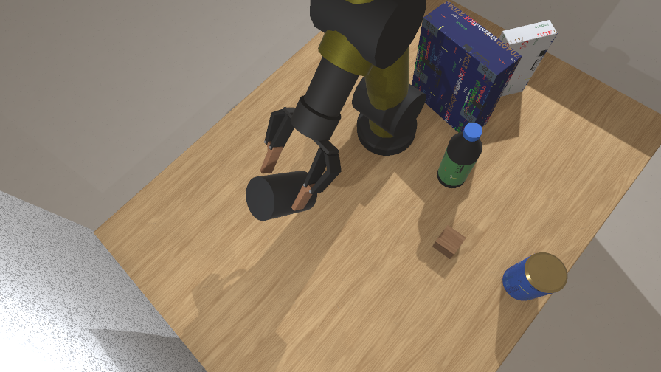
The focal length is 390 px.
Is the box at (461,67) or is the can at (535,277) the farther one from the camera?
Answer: Probably the box.
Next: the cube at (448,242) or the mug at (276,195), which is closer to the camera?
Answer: The mug, it seems.
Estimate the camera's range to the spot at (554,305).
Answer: Its depth is about 1429 millimetres.
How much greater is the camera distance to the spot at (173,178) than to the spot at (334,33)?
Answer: The spot at (173,178) is farther by 402 millimetres.
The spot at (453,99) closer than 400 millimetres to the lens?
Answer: No.
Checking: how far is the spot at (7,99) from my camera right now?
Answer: Depth: 2049 millimetres.
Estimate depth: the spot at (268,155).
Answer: 648 millimetres, roughly.
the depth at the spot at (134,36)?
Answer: About 2142 millimetres.
